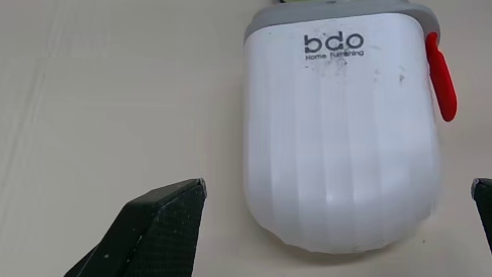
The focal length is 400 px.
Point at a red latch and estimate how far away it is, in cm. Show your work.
Location: (439, 74)
Edges: (429, 35), (452, 118)
Size in the image = sqrt((452 - 429)**2 + (118 - 35)**2) = 86 px
Physical size ~ 3.1 cm
Distance = focal length * physical size / size in the image = 400 * 3.1 / 86 = 14.4 cm
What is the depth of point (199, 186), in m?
0.104
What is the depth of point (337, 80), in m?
0.124
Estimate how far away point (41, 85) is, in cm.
18.7
